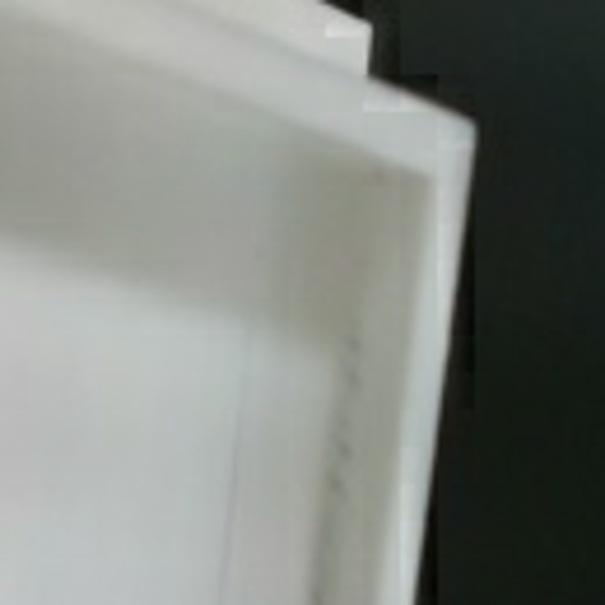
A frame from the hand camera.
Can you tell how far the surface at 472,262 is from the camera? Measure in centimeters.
21.8cm
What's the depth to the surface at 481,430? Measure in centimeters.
22.2cm
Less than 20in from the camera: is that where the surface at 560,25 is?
yes
